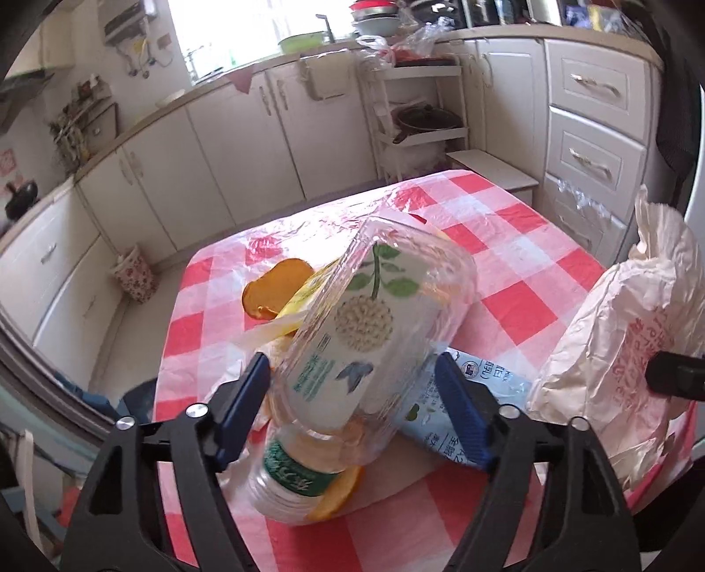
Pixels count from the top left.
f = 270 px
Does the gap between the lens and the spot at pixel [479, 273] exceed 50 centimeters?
no
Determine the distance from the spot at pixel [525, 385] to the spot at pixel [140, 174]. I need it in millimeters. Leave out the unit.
1421
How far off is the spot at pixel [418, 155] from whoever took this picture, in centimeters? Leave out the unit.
101.0
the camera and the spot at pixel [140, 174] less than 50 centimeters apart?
no
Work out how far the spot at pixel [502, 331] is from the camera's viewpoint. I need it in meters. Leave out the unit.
0.194
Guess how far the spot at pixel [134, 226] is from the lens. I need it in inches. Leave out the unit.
40.2
